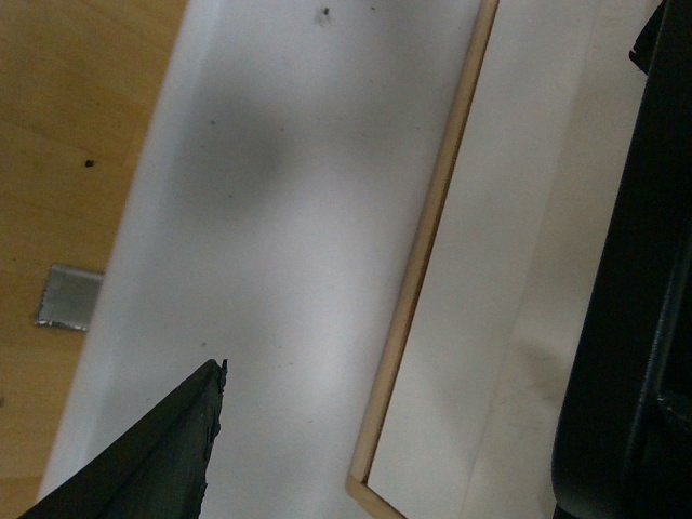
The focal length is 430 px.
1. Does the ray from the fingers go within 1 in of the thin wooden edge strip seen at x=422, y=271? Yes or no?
no
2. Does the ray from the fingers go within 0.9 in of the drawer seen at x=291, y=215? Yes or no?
no
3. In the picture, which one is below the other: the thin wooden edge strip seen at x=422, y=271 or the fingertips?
the fingertips
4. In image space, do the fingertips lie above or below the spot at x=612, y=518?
above
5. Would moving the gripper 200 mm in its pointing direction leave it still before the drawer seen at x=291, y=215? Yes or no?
no
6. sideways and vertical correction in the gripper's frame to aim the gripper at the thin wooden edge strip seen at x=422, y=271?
right by 3.8 cm, down by 6.7 cm
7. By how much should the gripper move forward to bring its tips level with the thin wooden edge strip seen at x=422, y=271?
15.2 cm
